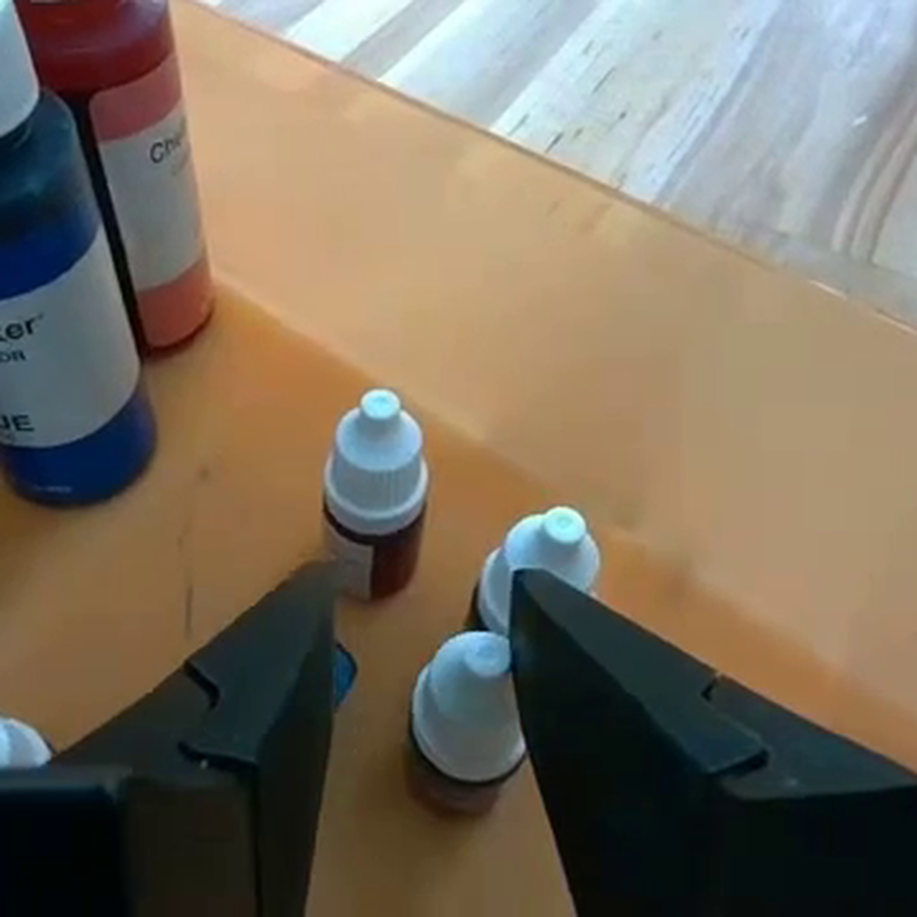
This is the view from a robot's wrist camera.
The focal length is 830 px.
wrist camera vertical offset from the tool axis to the tiny bottle at pixel (464, 714)
I need it in centimetres. 1.6 centimeters down
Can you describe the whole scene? Small bottles with white caps stand on an orange surface, with the two black jaws of a gripper coming in from the bottom. A blue bottle and a red bottle, both larger and labelled, stand at the upper left. Beyond the orange area, a pale wooden surface is visible at the top right.
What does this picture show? A dark gripper is reaching over an orange surface that holds several small white-capped bottles and two larger bottles of coloured liquid.
From the jaws, how far left or right is the tiny bottle at pixel (464, 714), in centimetres? 0.4 centimeters to the right
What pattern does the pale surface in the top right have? Streaky wood grain
